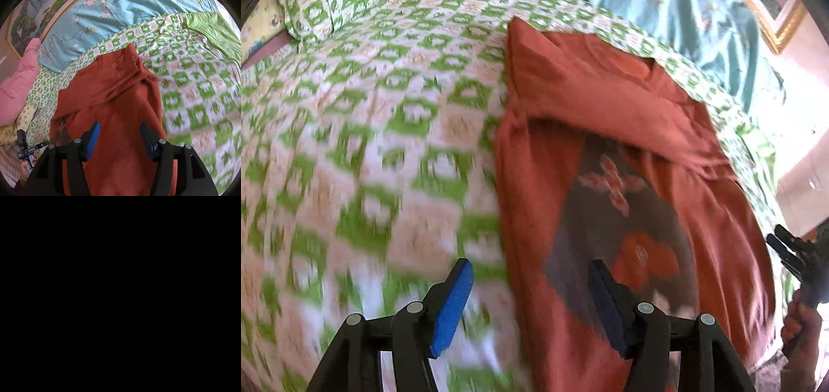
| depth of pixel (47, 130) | 14.3 inches. |
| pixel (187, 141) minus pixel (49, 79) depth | -19.5 inches. |
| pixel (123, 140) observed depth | 6.3 inches. |
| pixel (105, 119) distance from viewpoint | 8.7 inches. |
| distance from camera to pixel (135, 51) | 11.3 inches. |
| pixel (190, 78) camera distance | 6.0 inches. |
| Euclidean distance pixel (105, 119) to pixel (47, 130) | 15.3 inches. |
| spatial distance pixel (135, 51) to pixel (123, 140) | 11.0 inches. |
